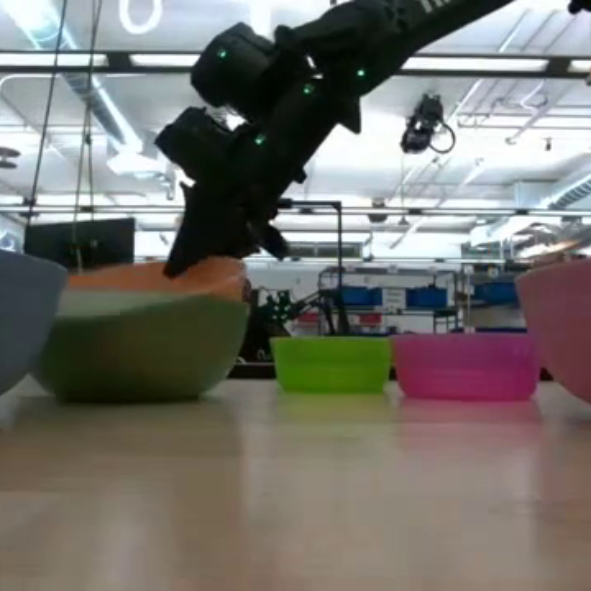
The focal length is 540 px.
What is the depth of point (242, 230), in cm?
48.5
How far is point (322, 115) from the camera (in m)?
0.455
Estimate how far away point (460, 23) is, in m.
0.467
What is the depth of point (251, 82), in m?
0.462
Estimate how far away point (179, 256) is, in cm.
45.2
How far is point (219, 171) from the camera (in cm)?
38.5
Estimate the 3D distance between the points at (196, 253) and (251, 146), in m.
0.101
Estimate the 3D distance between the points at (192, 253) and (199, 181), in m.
0.059
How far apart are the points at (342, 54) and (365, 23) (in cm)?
2.9
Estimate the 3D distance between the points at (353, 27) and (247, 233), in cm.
19.2
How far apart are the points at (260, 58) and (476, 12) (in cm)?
19.0
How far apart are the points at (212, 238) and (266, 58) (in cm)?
16.8
